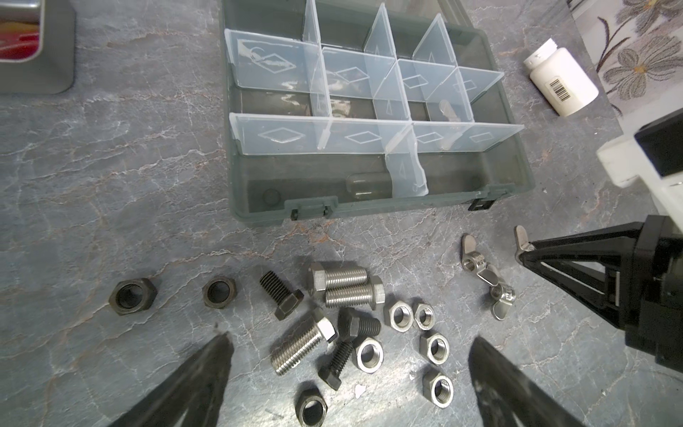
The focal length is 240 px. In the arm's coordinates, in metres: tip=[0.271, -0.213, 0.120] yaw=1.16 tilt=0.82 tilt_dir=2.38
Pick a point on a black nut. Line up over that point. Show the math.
Black nut: at (133, 294)
Where the gripper would land: (301, 315)
Error right in the image ≈ -0.116 m
Error up in the image ≈ 0.017 m
Image right, in the arm's axes = (cos(yaw), sin(yaw)) = (cos(1.16), sin(1.16)) = (0.399, 0.917)
Image up, in the arm's axes = (-sin(yaw), cos(yaw)) = (-0.917, 0.399)
Move = error right × image right + error up × image up = -0.116 × (0.399, 0.917) + 0.017 × (-0.917, 0.399) = (-0.062, -0.100) m
Goal = tip + move = (0.271, -0.213) + (-0.062, -0.100) = (0.209, -0.313) m
Distance to move = √((-0.062)² + (-0.100)²) = 0.118 m
Lined up already (within 0.02 m)? 0.118 ≥ 0.02, so no
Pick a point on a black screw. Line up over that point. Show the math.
Black screw: at (288, 300)
Where the gripper would land: (301, 315)
Error right in the image ≈ -0.013 m
Error up in the image ≈ 0.013 m
Image right, in the arm's axes = (cos(yaw), sin(yaw)) = (cos(1.16), sin(1.16)) = (0.399, 0.917)
Image up, in the arm's axes = (-sin(yaw), cos(yaw)) = (-0.917, 0.399)
Move = error right × image right + error up × image up = -0.013 × (0.399, 0.917) + 0.013 × (-0.917, 0.399) = (-0.017, -0.007) m
Goal = tip + move = (0.271, -0.213) + (-0.017, -0.007) = (0.254, -0.220) m
Distance to move = √((-0.017)² + (-0.007)²) = 0.018 m
Lined up already (within 0.02 m)? 0.018 < 0.02, so yes
